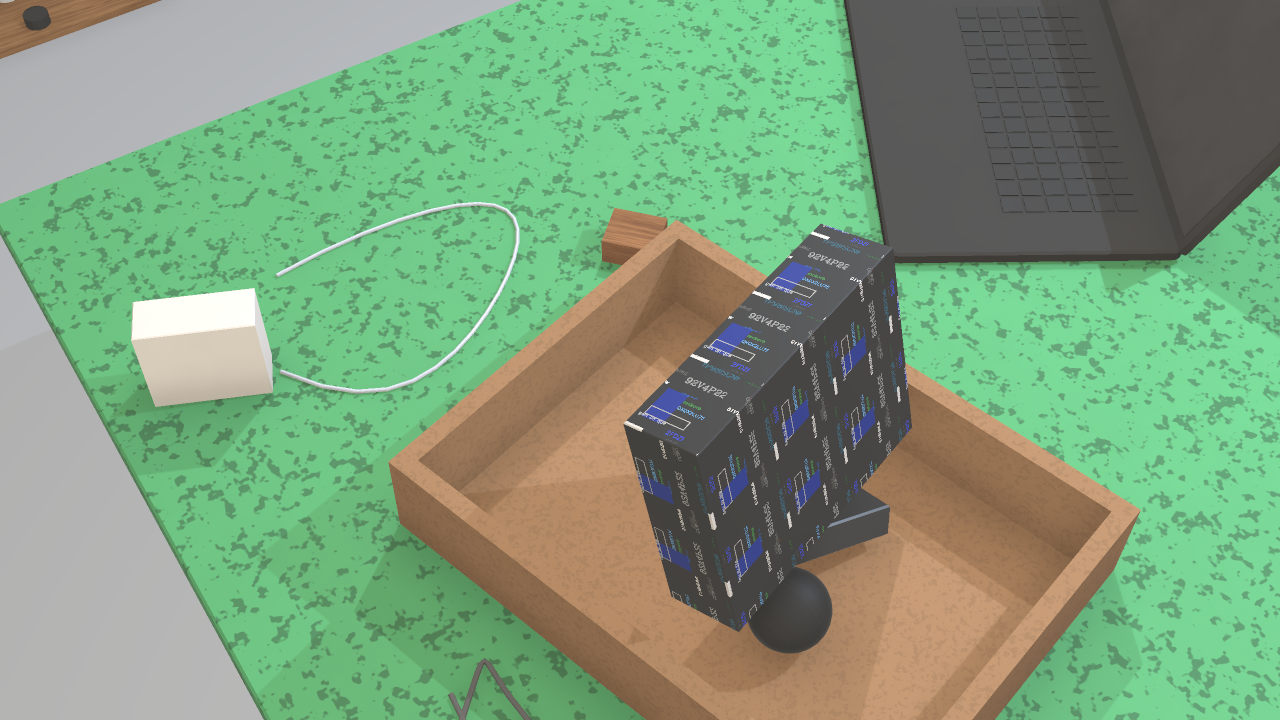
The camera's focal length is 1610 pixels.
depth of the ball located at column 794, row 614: 41 inches
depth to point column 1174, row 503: 46 inches
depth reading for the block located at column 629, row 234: 51 inches
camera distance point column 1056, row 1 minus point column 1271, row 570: 15 inches
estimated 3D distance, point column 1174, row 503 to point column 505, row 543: 19 inches
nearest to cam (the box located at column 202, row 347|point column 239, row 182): the box located at column 202, row 347
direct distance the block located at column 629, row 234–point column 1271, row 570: 21 inches
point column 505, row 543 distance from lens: 41 inches
